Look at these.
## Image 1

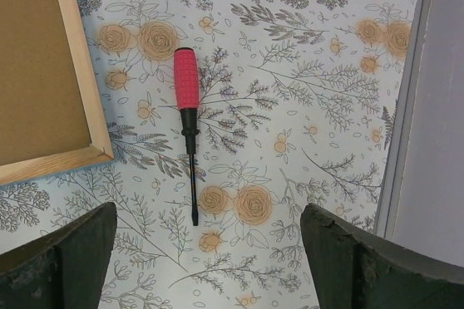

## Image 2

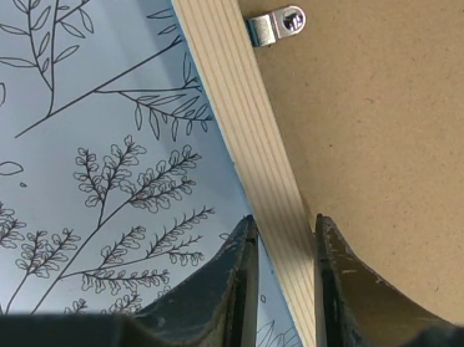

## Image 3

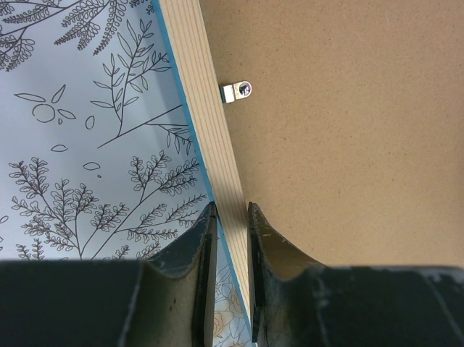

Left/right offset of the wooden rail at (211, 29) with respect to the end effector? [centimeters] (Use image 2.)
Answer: left: 1.7
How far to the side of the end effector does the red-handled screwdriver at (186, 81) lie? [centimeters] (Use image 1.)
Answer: left: 1.9
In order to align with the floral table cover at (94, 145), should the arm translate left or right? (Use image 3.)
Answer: left
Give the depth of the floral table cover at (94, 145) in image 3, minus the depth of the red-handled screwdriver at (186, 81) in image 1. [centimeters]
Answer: -16.1
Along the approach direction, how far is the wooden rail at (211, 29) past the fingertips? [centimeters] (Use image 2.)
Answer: 1.8
